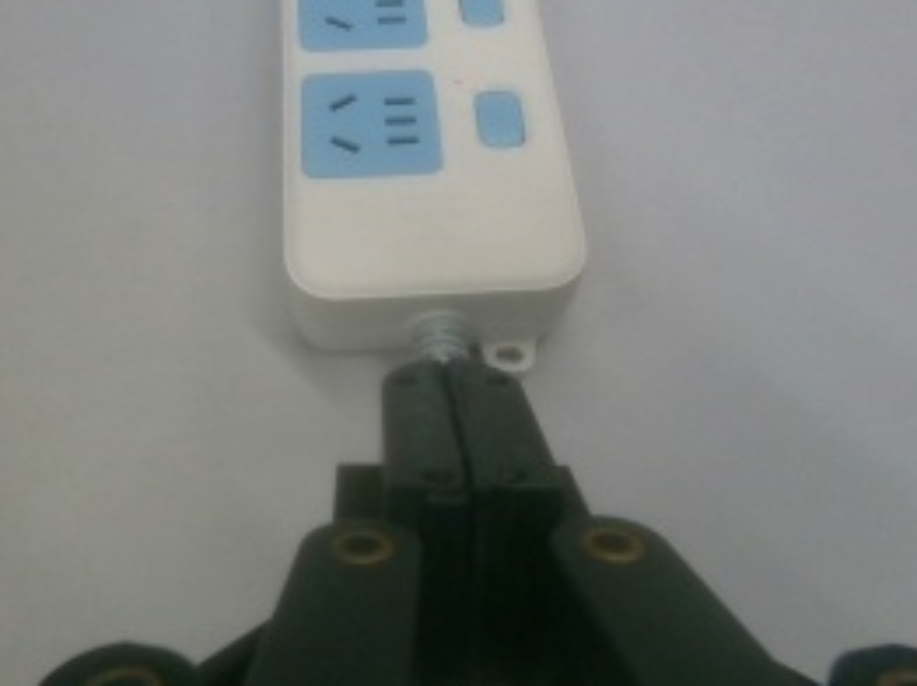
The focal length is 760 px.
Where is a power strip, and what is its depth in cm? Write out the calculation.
Position in the image: (432, 204)
Opposite edges: (285, 161), (568, 161)
Span in pixels = 568 - 285 = 283 px
Actual span ~ 7.0 cm
Depth = focal length * actual span / span in pixels = 760 * 7.0 / 283 = 18.8 cm
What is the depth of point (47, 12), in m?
0.243
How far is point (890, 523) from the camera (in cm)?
18.0
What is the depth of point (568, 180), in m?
0.185
